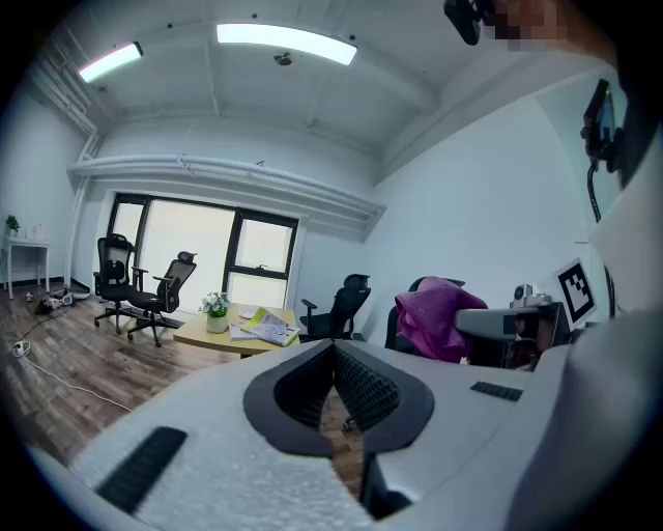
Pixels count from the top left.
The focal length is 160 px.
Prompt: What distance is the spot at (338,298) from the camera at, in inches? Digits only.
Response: 57.7

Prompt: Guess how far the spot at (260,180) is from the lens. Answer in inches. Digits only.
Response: 64.3

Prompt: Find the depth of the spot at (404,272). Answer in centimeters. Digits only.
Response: 155.7

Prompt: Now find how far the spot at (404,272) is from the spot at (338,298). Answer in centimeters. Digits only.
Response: 74.6

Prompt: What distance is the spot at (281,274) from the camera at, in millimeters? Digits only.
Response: 2295

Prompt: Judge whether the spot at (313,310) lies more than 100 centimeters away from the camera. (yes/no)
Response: yes

